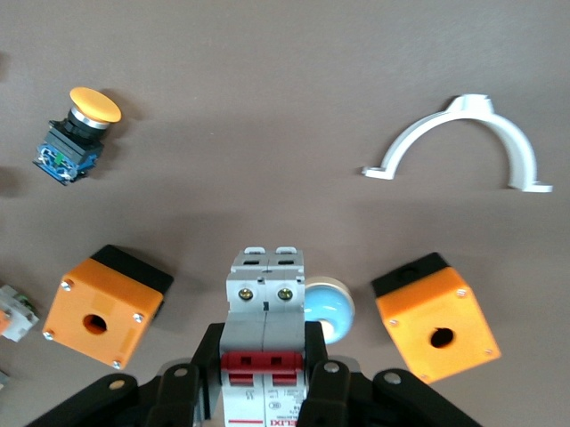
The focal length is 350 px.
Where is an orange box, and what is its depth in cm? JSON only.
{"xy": [107, 305], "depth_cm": 28.8}
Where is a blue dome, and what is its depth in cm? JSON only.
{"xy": [329, 307], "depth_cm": 31.3}
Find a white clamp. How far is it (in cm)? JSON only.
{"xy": [471, 106], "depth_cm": 26.9}
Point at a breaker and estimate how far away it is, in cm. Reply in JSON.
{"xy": [267, 351], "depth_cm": 13.5}
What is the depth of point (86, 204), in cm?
33.0
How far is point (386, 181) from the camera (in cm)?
30.7
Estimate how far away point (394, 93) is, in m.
0.28
